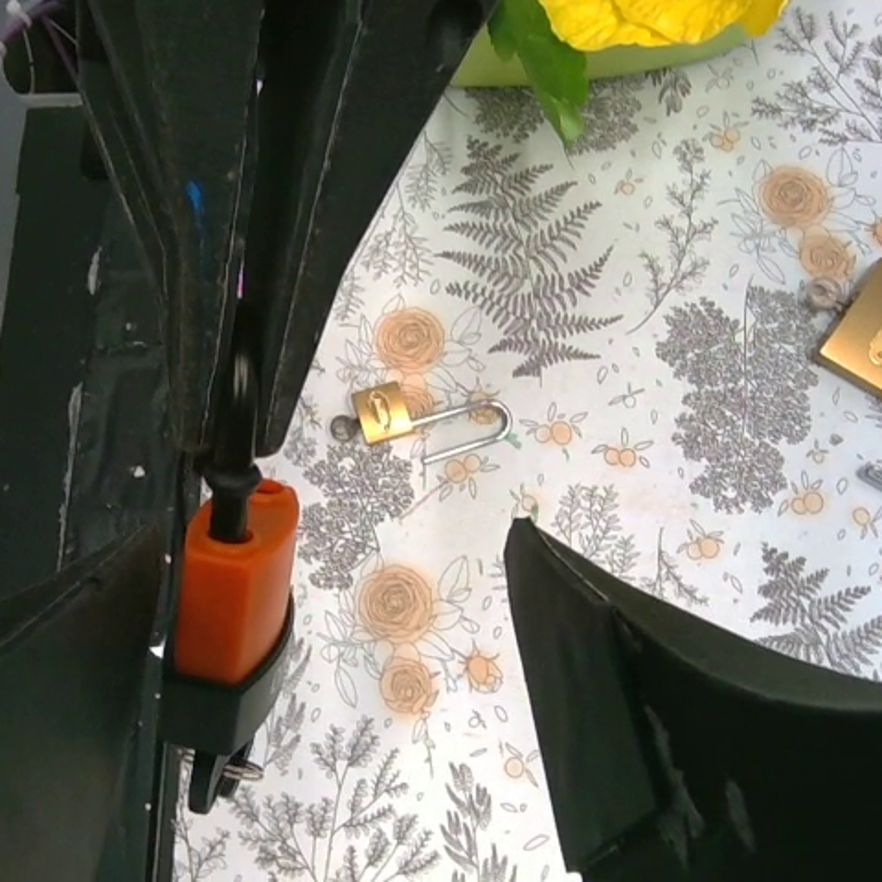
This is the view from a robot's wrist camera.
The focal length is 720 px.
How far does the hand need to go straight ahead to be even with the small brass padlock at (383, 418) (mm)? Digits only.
182

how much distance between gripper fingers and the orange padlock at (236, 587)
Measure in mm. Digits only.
27

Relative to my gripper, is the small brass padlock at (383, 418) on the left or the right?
right

